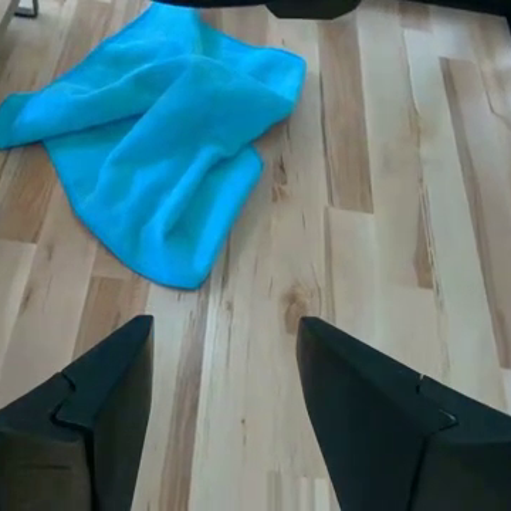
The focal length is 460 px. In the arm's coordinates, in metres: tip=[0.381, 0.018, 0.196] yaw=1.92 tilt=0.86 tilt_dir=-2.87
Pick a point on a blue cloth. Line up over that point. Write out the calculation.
Blue cloth: at (149, 119)
Spot straight below the gripper: (181, 448)
Offset right in the image: about -0.030 m
Offset up in the image: about 0.242 m
Image right, in the arm's axes = (cos(yaw), sin(yaw)) = (cos(1.92), sin(1.92)) = (-0.342, 0.940)
Image up, in the arm's axes = (-sin(yaw), cos(yaw)) = (-0.940, -0.342)
Move = offset right * image right + offset up * image up = -0.030 * (-0.342, 0.940) + 0.242 * (-0.940, -0.342) = (-0.217, -0.111) m
Goal = tip + move = (0.381, 0.018) + (-0.217, -0.111) = (0.164, -0.093) m
Distance to move = sqrt((-0.217)^2 + (-0.111)^2) = 0.244 m
Lined up before the move (within 0.02 m)? 0.244 >= 0.02, so no
